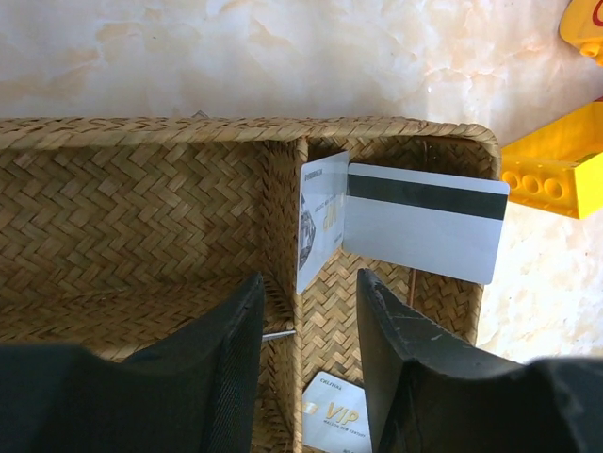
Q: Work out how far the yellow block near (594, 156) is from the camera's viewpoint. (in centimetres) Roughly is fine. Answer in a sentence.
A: Relative to the camera, the yellow block near (594, 156) sits at a depth of 21 cm.
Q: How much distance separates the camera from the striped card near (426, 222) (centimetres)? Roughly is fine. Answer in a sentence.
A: The estimated depth of the striped card near (426, 222) from the camera is 22 cm.
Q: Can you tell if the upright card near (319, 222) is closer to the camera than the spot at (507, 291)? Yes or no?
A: yes
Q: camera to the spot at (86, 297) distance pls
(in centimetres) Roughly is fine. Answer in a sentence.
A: The distance between the lens and the spot at (86, 297) is 20 cm.
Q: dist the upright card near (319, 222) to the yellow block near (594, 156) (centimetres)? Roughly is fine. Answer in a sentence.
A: The vector from the upright card near (319, 222) to the yellow block near (594, 156) has a length of 16 cm.
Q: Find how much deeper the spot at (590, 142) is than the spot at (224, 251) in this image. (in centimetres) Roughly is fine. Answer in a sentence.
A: The camera's distance to the spot at (590, 142) is greater than its distance to the spot at (224, 251) by 6 cm.
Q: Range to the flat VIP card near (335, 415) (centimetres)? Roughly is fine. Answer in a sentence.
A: The flat VIP card near (335, 415) appears at a camera distance of 28 cm.
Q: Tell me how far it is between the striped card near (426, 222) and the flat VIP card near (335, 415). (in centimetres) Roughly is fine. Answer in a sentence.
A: The striped card near (426, 222) and the flat VIP card near (335, 415) sit about 15 cm from each other.
